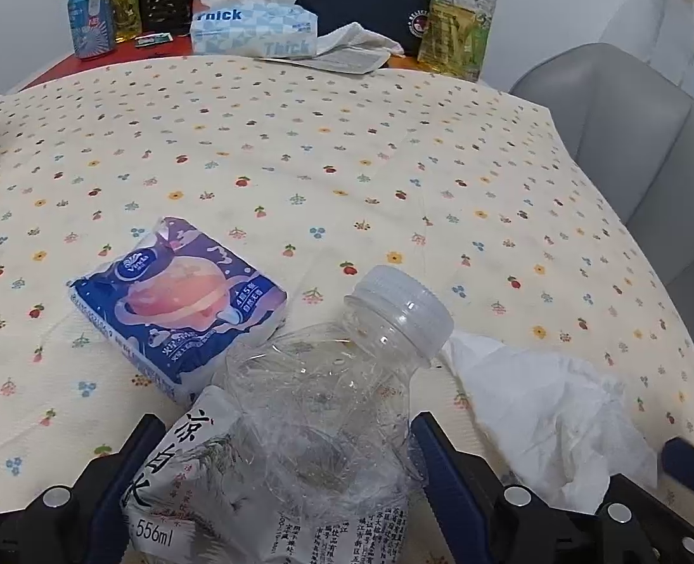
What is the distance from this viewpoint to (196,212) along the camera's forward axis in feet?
0.614

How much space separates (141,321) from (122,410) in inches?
1.29

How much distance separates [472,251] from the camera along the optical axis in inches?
7.98

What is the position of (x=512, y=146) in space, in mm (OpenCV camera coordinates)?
(156, -126, 325)

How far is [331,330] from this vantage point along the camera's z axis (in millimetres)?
111

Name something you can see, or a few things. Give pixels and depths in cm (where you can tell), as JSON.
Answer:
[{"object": "crushed clear plastic bottle", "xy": [305, 457]}, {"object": "flowered tablecloth", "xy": [223, 153], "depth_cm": 22.8}, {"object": "blue tissue packet", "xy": [179, 311], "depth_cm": 12.4}, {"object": "tissue box", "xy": [251, 29], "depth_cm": 35.1}]

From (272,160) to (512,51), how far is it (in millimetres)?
910

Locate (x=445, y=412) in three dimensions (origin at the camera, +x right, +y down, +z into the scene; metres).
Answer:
(0.038, 0.047, 0.136)

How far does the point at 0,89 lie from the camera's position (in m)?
0.618

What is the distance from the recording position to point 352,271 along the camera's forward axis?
0.175 metres

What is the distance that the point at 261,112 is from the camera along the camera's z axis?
280mm

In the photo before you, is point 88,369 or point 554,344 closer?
point 88,369

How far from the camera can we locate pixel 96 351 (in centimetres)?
12.5

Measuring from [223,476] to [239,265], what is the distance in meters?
0.081

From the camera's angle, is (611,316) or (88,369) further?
(611,316)

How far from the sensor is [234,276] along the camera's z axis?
5.42 inches

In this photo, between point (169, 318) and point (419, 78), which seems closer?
point (169, 318)

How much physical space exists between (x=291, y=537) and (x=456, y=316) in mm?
120
